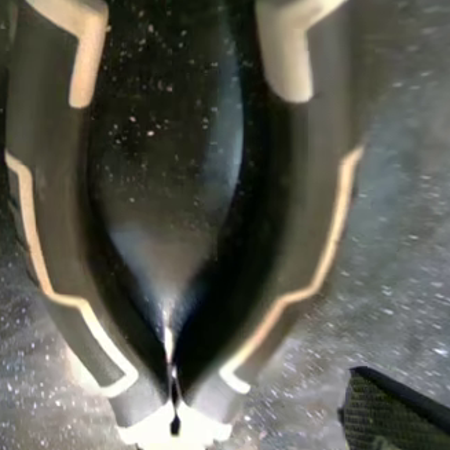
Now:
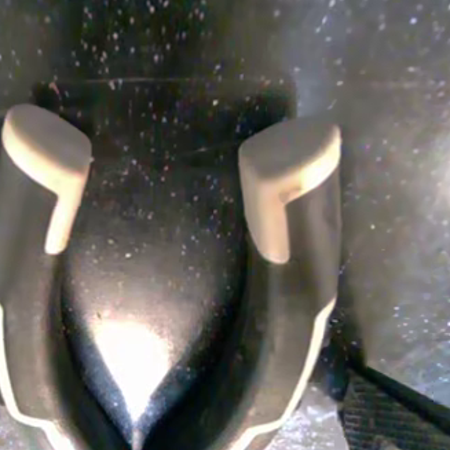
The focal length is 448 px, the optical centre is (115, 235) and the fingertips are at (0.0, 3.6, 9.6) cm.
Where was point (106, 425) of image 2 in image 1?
[138, 318]
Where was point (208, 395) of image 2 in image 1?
[236, 279]
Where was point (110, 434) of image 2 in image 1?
[143, 325]
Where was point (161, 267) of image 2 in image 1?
[184, 144]
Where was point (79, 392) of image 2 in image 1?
[110, 277]
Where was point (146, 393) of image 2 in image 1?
[176, 286]
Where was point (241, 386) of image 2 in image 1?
[269, 254]
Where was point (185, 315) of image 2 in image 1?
[209, 196]
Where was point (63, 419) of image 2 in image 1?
[97, 298]
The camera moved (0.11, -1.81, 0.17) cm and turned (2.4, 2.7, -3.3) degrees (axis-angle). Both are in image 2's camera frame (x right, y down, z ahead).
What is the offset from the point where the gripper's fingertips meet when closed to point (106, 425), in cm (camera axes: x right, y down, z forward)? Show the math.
Match in image 1: (138, 318)
Lens distortion: small
Corrected for the turn = (138, 318) rotated by (-2.4, -2.7, 3.3) degrees = (112, 338)
Disparity in y = 338 - 425 = -87 px
Pixels from centre = 338 - 235 = 103 px
Depth = (focal length * move down - pixels from centre * move ahead) / disparity = (448 * (-1.81) - 103 * 0.17) / (-87) = (-810.88 - 17.51) / (-87) = -828.39 / (-87) = 9.5 cm
Right of the camera = (x - centre x) * depth / focal length = (106 - 115) * 9.5 / 448 = -0.2 cm
Down from the camera = (y - centre y) * depth / focal length = (425 - 235) * 9.5 / 448 = 4.0 cm
Offset = (right, down, depth) - fingertips = (-0.2, 4.0, 9.5) - (0.0, 3.6, 9.6) = (-0.2, 0.4, -0.1) cm
Is that point where the fingertips would close? yes
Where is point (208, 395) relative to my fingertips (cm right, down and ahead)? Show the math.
Match in image 1: (236, 279)
Lens distortion: small
Corrected for the turn = (236, 279) rotated by (-2.4, -2.7, 3.3) degrees = (211, 304)
Disparity in y = 304 - 395 = -91 px
Pixels from centre = 304 - 235 = 69 px
Depth = (focal length * move down - pixels from centre * move ahead) / disparity = (448 * (-1.81) - 69 * 0.17) / (-91) = (-810.88 - 11.73) / (-91) = -822.61 / (-91) = 9.0 cm
Right of the camera = (x - centre x) * depth / focal length = (208 - 115) * 9.0 / 448 = 1.9 cm
Down from the camera = (y - centre y) * depth / focal length = (395 - 235) * 9.0 / 448 = 3.2 cm
Offset = (right, down, depth) - fingertips = (1.9, 3.2, 9.0) - (0.0, 3.6, 9.6) = (1.9, -0.4, -0.6) cm
Is that point where the fingertips would close? yes
